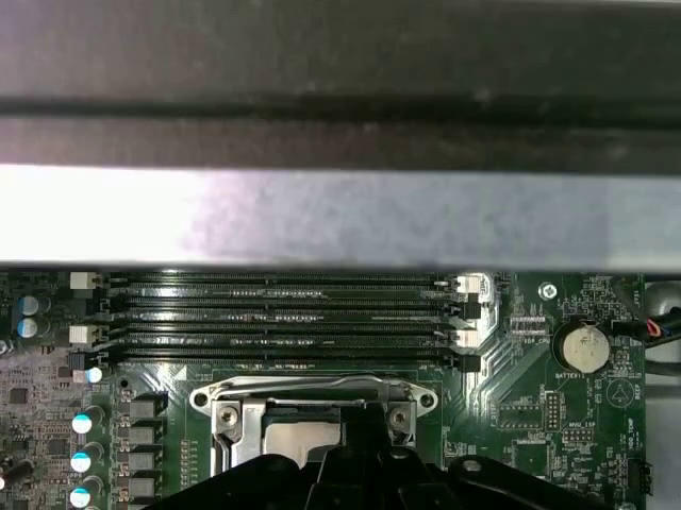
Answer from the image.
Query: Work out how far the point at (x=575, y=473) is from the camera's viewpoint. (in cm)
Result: About 17.9 cm
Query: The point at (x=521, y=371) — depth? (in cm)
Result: About 17.9 cm
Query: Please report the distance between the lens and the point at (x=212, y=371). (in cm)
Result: About 17.4 cm
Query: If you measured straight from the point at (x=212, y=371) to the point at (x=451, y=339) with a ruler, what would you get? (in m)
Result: About 0.099 m
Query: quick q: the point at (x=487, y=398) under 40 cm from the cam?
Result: Yep
